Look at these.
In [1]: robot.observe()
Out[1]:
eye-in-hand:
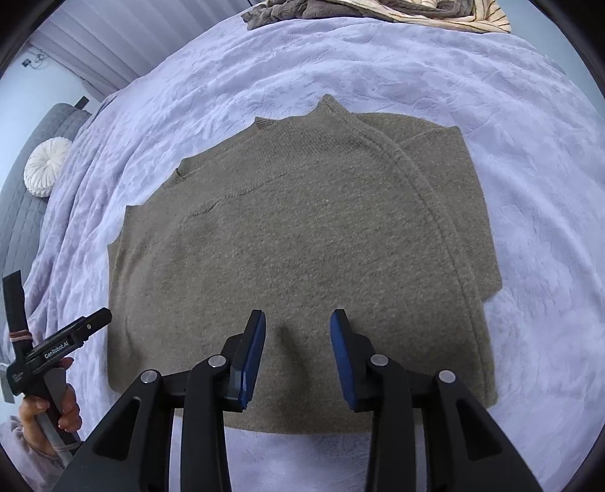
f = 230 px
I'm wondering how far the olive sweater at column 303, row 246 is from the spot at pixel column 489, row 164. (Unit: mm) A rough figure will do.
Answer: 155 mm
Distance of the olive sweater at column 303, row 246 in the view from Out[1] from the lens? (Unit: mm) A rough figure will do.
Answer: 152 mm
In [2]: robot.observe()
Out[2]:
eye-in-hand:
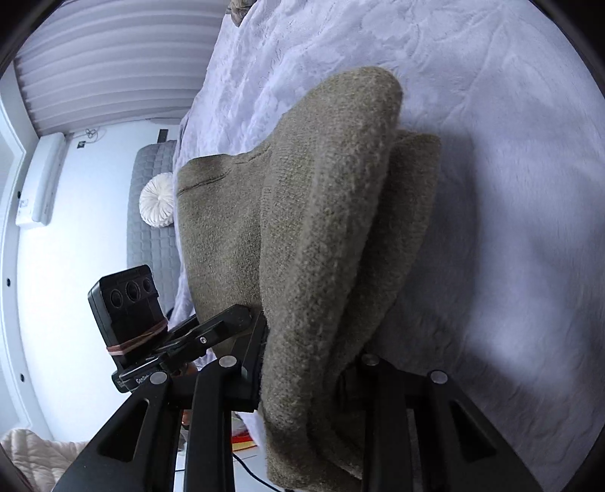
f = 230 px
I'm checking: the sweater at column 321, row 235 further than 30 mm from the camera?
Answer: Yes
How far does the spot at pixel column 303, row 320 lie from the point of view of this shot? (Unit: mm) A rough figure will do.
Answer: 63 mm
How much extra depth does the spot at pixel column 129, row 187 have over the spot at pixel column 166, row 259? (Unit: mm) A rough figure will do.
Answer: 232 mm
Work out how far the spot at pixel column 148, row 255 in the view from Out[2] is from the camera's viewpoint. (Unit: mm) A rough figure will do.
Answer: 1105 mm
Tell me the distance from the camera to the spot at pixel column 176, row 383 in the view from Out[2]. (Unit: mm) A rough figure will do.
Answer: 67 mm
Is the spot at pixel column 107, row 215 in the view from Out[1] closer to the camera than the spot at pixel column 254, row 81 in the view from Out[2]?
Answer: No
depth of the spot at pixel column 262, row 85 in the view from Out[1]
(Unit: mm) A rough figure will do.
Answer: 235 mm
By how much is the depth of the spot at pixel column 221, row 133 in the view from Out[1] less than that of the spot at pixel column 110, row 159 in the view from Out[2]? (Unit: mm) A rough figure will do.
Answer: 1050 mm
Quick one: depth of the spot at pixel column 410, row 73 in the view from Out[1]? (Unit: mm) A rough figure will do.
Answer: 158 mm
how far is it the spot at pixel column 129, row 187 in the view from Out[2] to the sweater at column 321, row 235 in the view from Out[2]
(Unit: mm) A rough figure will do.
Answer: 1877 mm
